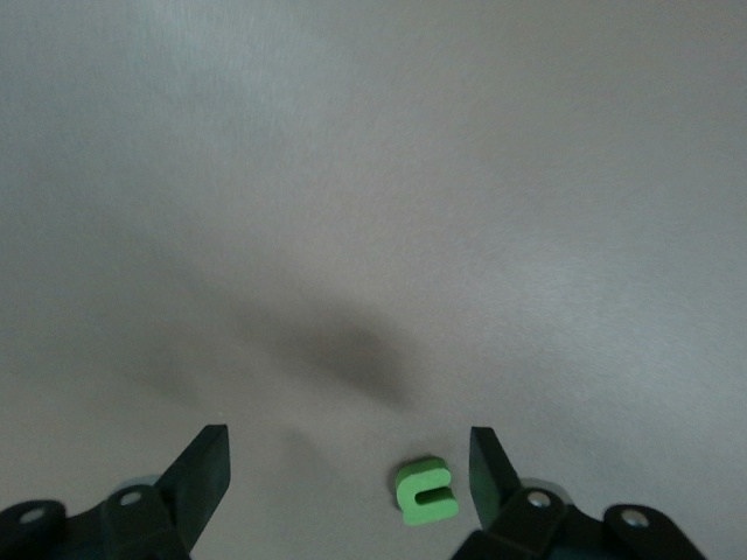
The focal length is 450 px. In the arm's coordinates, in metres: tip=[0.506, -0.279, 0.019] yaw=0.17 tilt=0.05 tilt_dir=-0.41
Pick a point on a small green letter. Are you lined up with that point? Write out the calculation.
Small green letter: at (426, 501)
Where the gripper would land: (350, 425)
Gap right in the image: about 0.032 m
Gap up in the image: about -0.033 m
Image right, in the arm's axes = (cos(yaw), sin(yaw)) = (cos(0.17), sin(0.17)) = (0.986, 0.169)
Image up, in the arm's axes = (-sin(yaw), cos(yaw)) = (-0.169, 0.986)
Move = gap right * image right + gap up * image up = 0.032 * (0.986, 0.169) + (-0.033) * (-0.169, 0.986) = (0.037, -0.027) m
New position = tip + move = (0.506, -0.279) + (0.037, -0.027) = (0.543, -0.306) m
Length of the move = sqrt(0.037^2 + (-0.027)^2) = 0.046 m
Lined up (within 0.02 m)? 0.046 >= 0.02, so no
